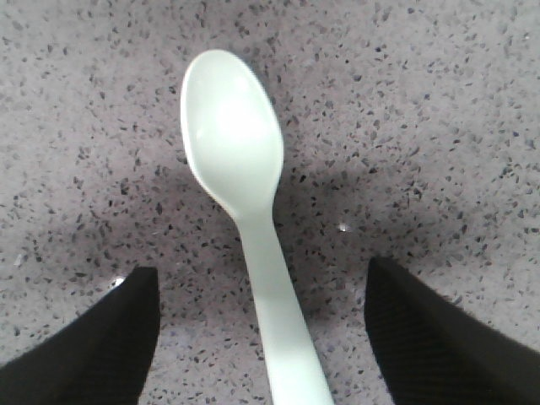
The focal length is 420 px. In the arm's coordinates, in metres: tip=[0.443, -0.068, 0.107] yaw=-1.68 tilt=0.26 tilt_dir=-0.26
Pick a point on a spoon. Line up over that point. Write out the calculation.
Spoon: pixel (231, 134)
Going straight down, the gripper lands at: (255, 263)
Offset right in the picture ≈ -0.009 m
Offset up in the picture ≈ 0.045 m
Picture right, in the arm's axes = (cos(yaw), sin(yaw)) = (cos(-1.68), sin(-1.68)) = (-0.109, -0.994)
Picture up, in the arm's axes = (-sin(yaw), cos(yaw)) = (0.994, -0.109)
Move = offset right × picture right + offset up × picture up = -0.009 × (-0.109, -0.994) + 0.045 × (0.994, -0.109) = (0.046, 0.004) m
Goal = tip + move = (0.443, -0.068) + (0.046, 0.004) = (0.489, -0.064) m
Length of the move = √(0.046² + 0.004²) = 0.046 m
Lined up before the move (within 0.02 m)? 0.046 ≥ 0.02, so no
